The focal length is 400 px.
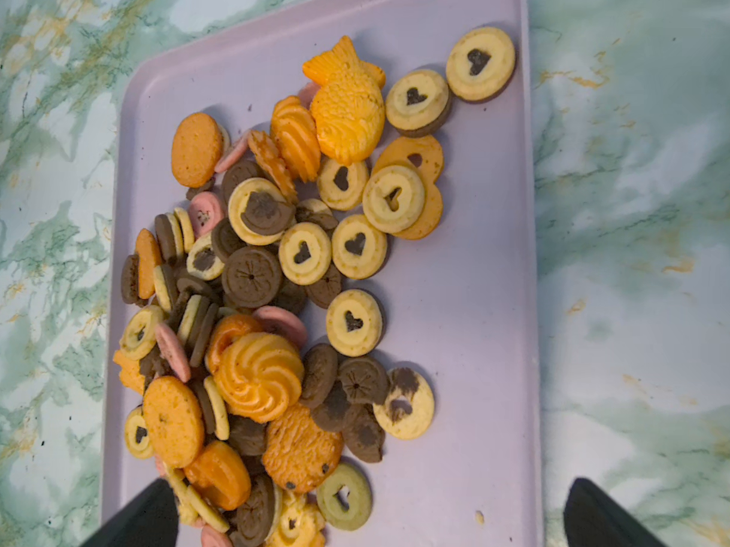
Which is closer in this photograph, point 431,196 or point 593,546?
point 593,546

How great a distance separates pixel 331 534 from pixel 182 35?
0.311 m

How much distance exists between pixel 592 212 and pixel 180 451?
0.703 feet

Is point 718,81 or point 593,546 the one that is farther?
point 718,81

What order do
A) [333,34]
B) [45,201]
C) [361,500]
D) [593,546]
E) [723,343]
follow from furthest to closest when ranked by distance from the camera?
[45,201], [333,34], [361,500], [723,343], [593,546]

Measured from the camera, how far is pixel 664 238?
0.522 feet

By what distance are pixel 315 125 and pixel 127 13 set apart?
23.0 cm

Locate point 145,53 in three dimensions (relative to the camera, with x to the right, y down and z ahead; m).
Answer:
(-0.163, -0.152, 0.294)

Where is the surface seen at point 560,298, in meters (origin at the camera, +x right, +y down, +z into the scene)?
(0.083, 0.010, 0.171)

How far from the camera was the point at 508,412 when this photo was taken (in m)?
0.173

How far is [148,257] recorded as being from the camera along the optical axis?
0.248 meters

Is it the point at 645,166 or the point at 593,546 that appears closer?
the point at 593,546

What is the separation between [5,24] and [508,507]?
0.559m

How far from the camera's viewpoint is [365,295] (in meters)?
0.194

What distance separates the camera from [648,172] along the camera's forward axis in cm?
16.3

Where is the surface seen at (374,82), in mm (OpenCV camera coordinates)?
(5, -86, 193)

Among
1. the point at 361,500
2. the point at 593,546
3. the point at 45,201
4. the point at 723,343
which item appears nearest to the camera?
the point at 593,546

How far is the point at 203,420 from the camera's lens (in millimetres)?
195

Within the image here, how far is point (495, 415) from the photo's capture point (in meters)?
0.175

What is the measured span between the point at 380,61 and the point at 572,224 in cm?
12.3

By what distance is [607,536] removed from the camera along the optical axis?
2.92 inches

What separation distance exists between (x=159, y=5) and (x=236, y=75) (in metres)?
0.105

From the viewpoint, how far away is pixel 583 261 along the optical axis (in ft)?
0.556
